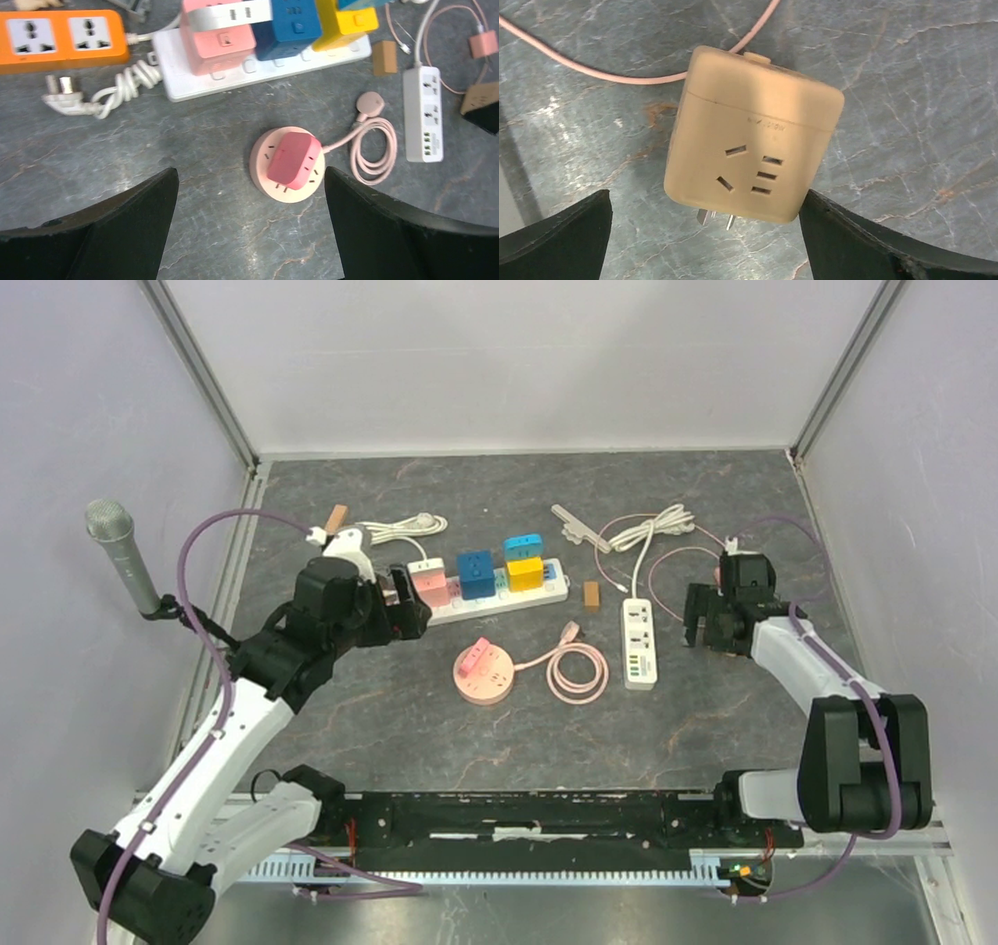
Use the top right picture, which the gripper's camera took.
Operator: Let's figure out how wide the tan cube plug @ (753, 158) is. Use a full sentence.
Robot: The span of the tan cube plug @ (753, 158) from edge to edge is 5.8cm.
